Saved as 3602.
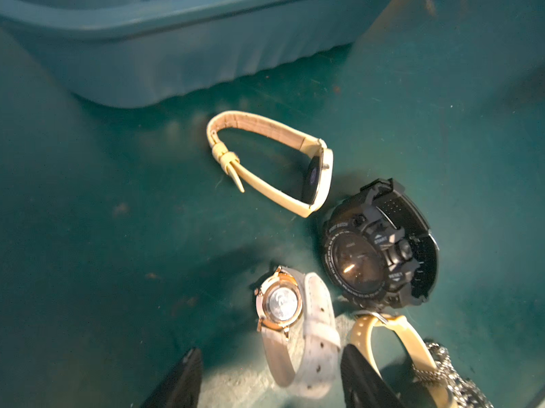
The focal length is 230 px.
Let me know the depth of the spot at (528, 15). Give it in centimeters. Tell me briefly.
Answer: Depth: 25.0 cm.
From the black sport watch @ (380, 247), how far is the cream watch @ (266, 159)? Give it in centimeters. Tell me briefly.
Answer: Close to 8.4 cm.
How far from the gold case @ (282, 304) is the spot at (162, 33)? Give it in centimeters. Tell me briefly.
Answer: Approximately 13.4 cm.
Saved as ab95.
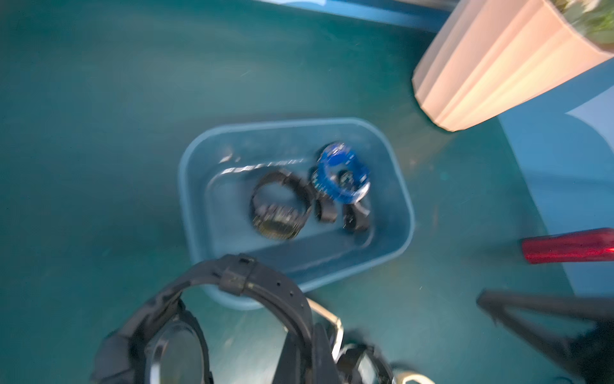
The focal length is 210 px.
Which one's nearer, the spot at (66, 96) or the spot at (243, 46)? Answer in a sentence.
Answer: The spot at (66, 96) is the nearer one.
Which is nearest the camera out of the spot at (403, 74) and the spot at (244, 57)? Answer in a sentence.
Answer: I'd say the spot at (244, 57).
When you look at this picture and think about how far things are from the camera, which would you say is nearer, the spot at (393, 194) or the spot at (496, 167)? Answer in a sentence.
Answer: That would be the spot at (393, 194).
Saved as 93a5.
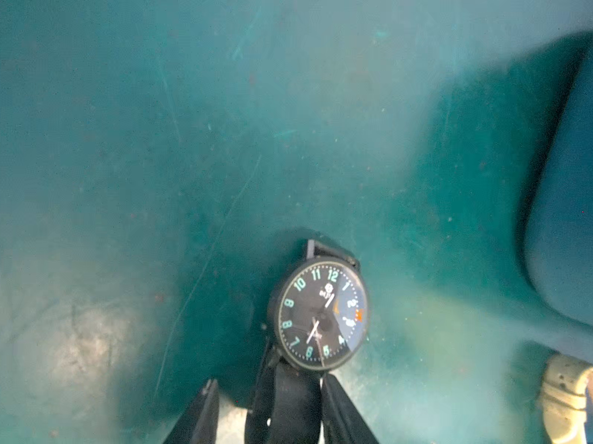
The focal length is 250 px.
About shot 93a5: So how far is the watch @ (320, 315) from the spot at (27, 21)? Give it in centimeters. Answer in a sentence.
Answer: It's about 12.2 cm.
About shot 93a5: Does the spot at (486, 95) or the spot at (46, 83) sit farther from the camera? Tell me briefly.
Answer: Farther: the spot at (486, 95)
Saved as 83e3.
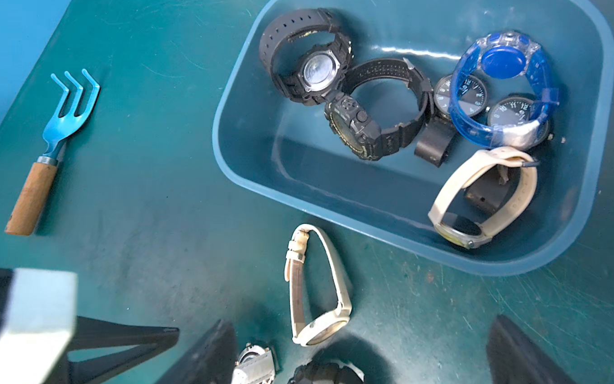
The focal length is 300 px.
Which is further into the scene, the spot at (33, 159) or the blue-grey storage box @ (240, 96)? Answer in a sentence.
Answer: The spot at (33, 159) sits farther back.
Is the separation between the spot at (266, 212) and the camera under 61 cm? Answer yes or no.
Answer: Yes.
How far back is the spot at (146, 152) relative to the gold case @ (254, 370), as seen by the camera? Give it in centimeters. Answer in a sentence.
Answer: The spot at (146, 152) is farther by 15.2 cm.
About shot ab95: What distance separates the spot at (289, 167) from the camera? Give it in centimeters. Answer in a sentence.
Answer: I'd say 28.6 cm.
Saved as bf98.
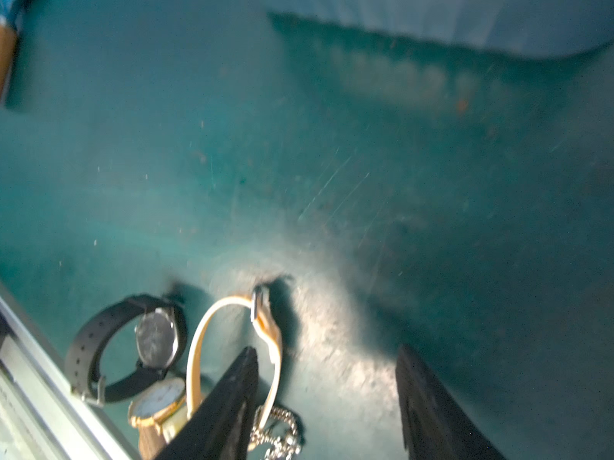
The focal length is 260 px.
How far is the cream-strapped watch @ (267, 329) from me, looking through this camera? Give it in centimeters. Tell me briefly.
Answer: Estimated at 14.5 cm.
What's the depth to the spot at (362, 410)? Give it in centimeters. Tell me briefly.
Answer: Looks like 14.2 cm.
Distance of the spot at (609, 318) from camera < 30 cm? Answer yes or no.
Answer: Yes.
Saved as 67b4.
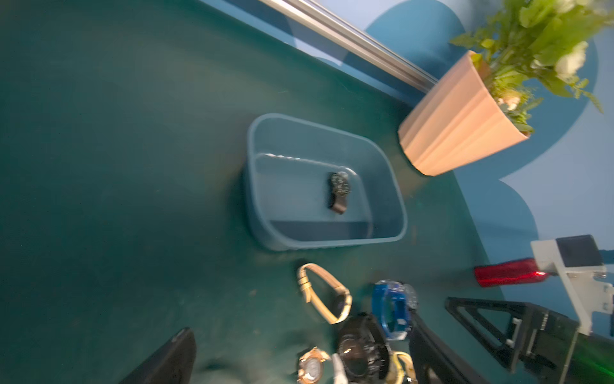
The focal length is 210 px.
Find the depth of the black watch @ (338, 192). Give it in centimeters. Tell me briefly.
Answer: Approximately 33.5 cm.
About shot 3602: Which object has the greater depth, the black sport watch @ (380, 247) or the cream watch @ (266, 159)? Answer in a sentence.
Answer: I think the cream watch.
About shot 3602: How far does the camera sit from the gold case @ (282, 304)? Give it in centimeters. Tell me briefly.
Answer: Estimated at 13.4 cm.
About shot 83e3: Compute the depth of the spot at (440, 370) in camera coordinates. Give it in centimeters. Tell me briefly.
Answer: 19.6 cm.
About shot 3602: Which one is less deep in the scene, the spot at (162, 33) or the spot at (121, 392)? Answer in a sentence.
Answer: The spot at (162, 33) is nearer.
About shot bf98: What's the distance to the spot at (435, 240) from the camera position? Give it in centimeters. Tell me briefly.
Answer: Close to 13.4 cm.
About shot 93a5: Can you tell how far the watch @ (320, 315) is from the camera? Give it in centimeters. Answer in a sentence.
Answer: It's 8.5 cm away.
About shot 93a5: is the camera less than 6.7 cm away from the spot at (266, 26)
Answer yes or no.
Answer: No.
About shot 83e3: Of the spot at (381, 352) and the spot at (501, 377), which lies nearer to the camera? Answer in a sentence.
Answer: That's the spot at (501, 377).
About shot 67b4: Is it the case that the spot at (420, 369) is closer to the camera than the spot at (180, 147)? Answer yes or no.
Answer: Yes.
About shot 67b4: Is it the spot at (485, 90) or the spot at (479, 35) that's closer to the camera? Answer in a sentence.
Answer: The nearer one is the spot at (485, 90).
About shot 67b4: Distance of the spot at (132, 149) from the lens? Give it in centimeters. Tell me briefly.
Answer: About 23.3 cm from the camera.
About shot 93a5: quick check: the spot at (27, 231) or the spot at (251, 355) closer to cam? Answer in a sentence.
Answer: The spot at (27, 231) is nearer.
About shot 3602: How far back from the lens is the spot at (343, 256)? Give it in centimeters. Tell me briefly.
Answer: Roughly 13.5 cm.
